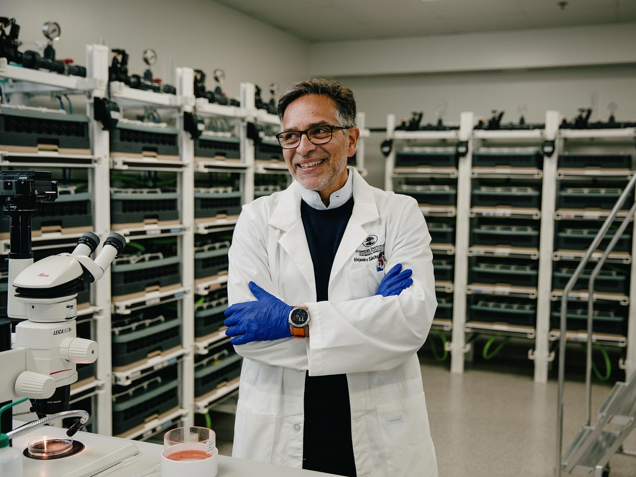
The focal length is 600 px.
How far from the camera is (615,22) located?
18.9 feet

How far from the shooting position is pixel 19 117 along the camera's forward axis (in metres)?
2.72

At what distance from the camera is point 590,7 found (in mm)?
5230

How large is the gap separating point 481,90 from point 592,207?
1901mm

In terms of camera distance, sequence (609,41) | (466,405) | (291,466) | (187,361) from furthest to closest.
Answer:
(609,41) > (466,405) > (187,361) > (291,466)

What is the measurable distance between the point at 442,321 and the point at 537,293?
2.99ft

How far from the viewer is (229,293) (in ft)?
6.24

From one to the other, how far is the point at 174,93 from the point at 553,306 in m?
3.90

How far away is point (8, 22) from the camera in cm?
275

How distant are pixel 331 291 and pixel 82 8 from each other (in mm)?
3206

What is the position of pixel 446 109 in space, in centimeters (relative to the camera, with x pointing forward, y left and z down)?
(666, -143, -143)

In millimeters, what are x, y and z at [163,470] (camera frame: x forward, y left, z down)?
(1302, 334, 502)

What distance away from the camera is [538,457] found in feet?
12.9

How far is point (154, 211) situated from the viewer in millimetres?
3552

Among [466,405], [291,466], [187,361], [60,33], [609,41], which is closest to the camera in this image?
[291,466]

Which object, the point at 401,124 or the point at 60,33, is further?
the point at 401,124

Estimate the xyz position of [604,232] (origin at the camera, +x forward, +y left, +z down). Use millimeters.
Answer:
(3182, -1521, -32)

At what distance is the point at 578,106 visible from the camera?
20.2 feet

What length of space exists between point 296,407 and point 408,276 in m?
0.51

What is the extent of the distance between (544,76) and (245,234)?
530 centimetres

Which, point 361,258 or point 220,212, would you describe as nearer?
point 361,258

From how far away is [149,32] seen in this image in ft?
15.2
